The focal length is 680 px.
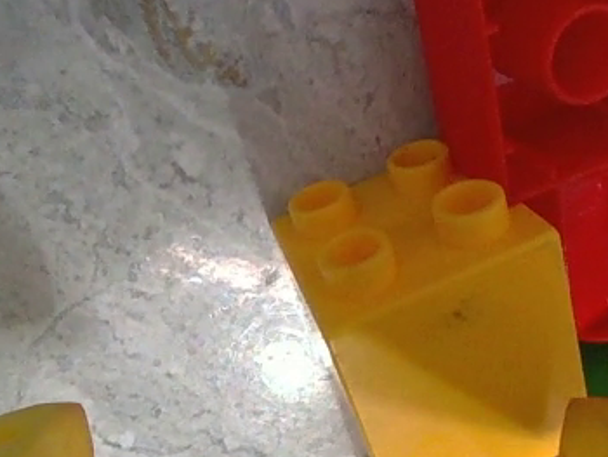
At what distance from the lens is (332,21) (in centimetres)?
9.6

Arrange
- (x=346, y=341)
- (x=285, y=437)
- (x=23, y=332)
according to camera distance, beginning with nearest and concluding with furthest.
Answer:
(x=346, y=341) → (x=23, y=332) → (x=285, y=437)

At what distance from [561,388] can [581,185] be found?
0.093 feet

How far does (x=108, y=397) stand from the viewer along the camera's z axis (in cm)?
11.5

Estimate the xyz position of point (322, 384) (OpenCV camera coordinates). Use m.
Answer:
(0.003, 0.028, 0.126)

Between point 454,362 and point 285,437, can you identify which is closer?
point 454,362

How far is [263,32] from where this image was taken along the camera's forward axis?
9.4 cm

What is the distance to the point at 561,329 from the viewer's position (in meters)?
0.09

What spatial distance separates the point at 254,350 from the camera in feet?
0.39

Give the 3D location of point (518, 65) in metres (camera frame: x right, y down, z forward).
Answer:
(0.027, -0.021, 0.085)

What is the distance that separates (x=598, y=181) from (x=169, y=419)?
0.263 ft

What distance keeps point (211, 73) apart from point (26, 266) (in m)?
0.04

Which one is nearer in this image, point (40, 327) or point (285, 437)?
point (40, 327)

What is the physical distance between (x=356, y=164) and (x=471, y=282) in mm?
32

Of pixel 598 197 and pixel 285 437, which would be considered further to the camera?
pixel 285 437

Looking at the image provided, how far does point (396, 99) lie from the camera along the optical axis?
4.09 inches

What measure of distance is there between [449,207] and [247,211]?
0.03 meters

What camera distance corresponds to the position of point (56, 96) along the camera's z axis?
9.1cm

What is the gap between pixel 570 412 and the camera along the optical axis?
8.9 centimetres

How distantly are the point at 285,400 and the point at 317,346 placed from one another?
12 millimetres

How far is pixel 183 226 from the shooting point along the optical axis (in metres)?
0.10

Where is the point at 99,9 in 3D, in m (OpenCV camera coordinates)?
(-0.027, -0.029, 0.088)

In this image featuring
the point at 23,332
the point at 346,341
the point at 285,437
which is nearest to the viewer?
the point at 346,341
